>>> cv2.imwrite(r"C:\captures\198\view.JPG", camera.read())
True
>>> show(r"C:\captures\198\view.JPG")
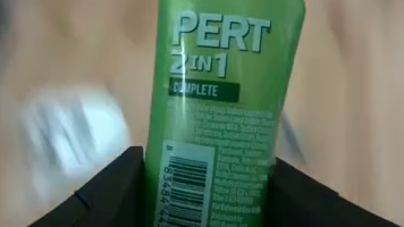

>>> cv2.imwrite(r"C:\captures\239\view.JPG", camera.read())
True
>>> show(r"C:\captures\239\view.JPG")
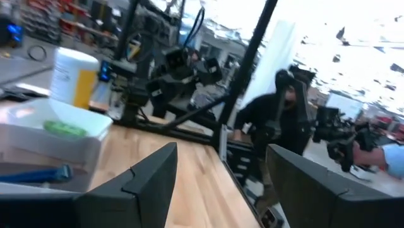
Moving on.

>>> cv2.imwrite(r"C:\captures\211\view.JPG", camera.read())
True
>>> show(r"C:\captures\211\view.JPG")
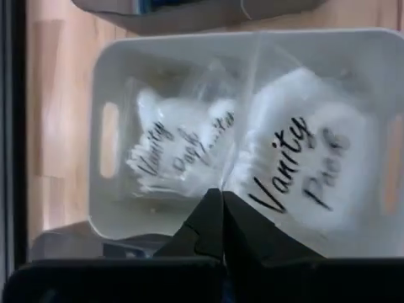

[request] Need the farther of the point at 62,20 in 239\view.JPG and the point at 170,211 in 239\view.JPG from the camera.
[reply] The point at 62,20 in 239\view.JPG.
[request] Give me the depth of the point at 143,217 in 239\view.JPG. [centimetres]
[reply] 6.4 cm.
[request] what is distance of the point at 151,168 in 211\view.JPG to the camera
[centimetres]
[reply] 22.2 cm.
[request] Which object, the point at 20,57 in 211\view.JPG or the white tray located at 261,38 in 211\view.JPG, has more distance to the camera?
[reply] The point at 20,57 in 211\view.JPG.
